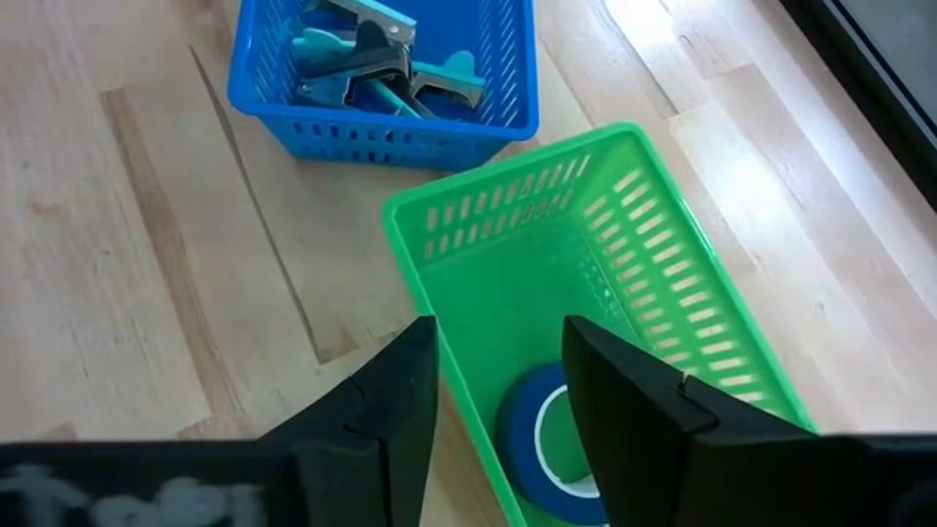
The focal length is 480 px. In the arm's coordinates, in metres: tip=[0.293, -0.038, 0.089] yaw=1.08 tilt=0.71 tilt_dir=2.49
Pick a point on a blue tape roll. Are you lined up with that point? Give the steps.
Blue tape roll: at (535, 438)
Spot straight below the gripper: (458, 382)
Error right in the image ≈ 0.027 m
Error up in the image ≈ -0.022 m
Image right, in the arm's axes = (cos(yaw), sin(yaw)) = (cos(1.08), sin(1.08)) = (0.471, 0.882)
Image up, in the arm's axes = (-sin(yaw), cos(yaw)) = (-0.882, 0.471)
Move = error right * image right + error up * image up = 0.027 * (0.471, 0.882) + (-0.022) * (-0.882, 0.471) = (0.032, 0.013) m
Goal = tip + move = (0.293, -0.038) + (0.032, 0.013) = (0.325, -0.025) m
Distance to move = sqrt(0.032^2 + 0.013^2) = 0.035 m
Lined up (within 0.02 m)? 0.035 >= 0.02, so no
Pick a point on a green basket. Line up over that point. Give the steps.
Green basket: at (643, 251)
Spot straight below the gripper: (458, 382)
Error right in the image ≈ 0.078 m
Error up in the image ≈ 0.055 m
Image right, in the arm's axes = (cos(yaw), sin(yaw)) = (cos(1.08), sin(1.08)) = (0.471, 0.882)
Image up, in the arm's axes = (-sin(yaw), cos(yaw)) = (-0.882, 0.471)
Move = error right * image right + error up * image up = 0.078 * (0.471, 0.882) + 0.055 * (-0.882, 0.471) = (-0.012, 0.095) m
Goal = tip + move = (0.293, -0.038) + (-0.012, 0.095) = (0.281, 0.057) m
Distance to move = sqrt((-0.012)^2 + 0.095^2) = 0.096 m
Lined up before moving (within 0.02 m)? 0.096 >= 0.02, so no
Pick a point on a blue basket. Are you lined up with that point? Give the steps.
Blue basket: at (384, 101)
Spot straight below the gripper: (458, 382)
Error right in the image ≈ -0.038 m
Error up in the image ≈ 0.122 m
Image right, in the arm's axes = (cos(yaw), sin(yaw)) = (cos(1.08), sin(1.08)) = (0.471, 0.882)
Image up, in the arm's axes = (-sin(yaw), cos(yaw)) = (-0.882, 0.471)
Move = error right * image right + error up * image up = -0.038 * (0.471, 0.882) + 0.122 * (-0.882, 0.471) = (-0.126, 0.024) m
Goal = tip + move = (0.293, -0.038) + (-0.126, 0.024) = (0.167, -0.014) m
Distance to move = sqrt((-0.126)^2 + 0.024^2) = 0.128 m
Lined up (within 0.02 m)? 0.128 >= 0.02, so no
